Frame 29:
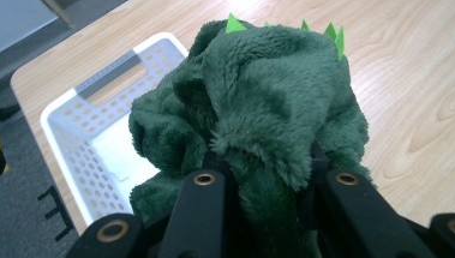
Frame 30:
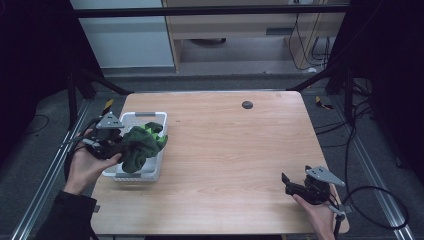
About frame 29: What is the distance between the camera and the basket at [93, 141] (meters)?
0.345 metres
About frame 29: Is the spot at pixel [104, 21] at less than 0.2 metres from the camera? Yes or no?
No
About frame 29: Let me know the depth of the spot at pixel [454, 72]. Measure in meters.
0.316 metres
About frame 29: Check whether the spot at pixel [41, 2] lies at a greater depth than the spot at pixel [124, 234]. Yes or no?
Yes
